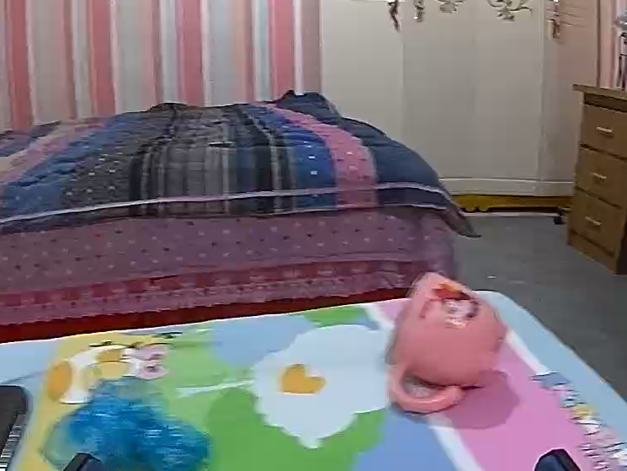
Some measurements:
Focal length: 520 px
Horizontal move in the image needed to bring the pink pig mug to the crumpled blue wrapper: left.
Vertical direction in the photo, the crumpled blue wrapper to the pink pig mug: up.
